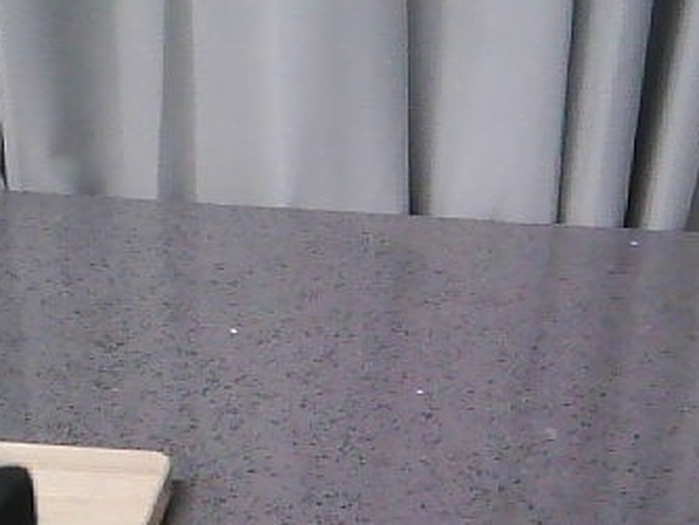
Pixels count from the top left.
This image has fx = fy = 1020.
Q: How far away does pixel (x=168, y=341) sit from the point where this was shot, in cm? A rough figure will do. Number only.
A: 57
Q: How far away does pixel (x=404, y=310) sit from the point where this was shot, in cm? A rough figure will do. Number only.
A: 62
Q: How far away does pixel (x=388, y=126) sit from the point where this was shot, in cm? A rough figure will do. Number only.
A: 74
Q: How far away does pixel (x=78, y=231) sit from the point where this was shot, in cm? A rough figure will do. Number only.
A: 71
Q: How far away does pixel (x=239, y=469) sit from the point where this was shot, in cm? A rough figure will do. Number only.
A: 47
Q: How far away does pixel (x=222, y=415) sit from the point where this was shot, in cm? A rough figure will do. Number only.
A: 51
